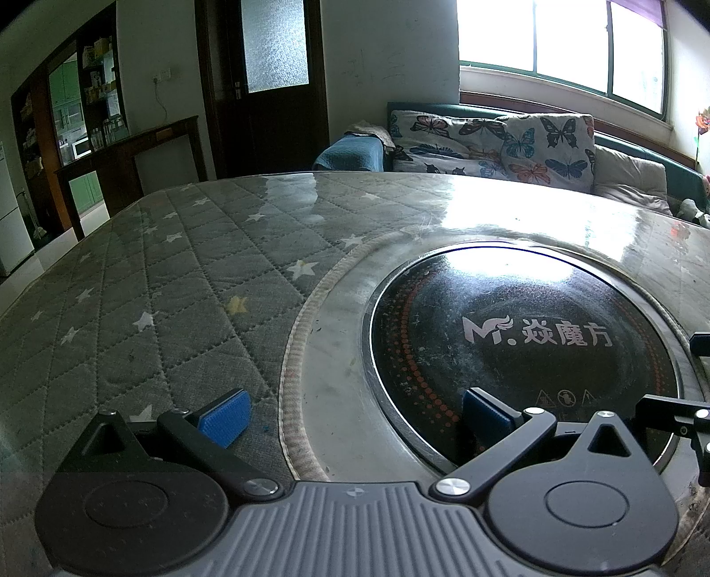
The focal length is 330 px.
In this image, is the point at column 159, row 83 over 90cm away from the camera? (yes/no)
yes
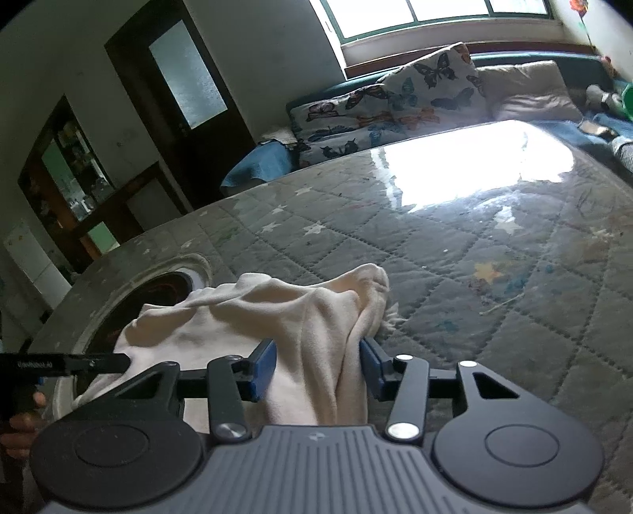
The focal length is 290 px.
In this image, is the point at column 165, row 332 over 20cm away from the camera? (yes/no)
yes
